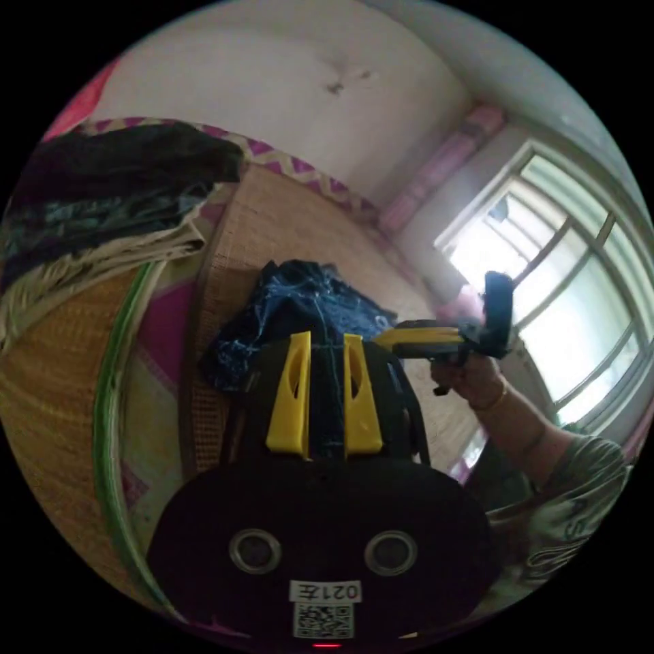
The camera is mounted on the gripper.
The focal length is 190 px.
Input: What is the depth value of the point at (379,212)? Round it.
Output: 85 inches
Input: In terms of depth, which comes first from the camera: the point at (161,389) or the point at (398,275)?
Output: The point at (161,389)
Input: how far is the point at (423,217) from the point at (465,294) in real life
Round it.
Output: 49 inches
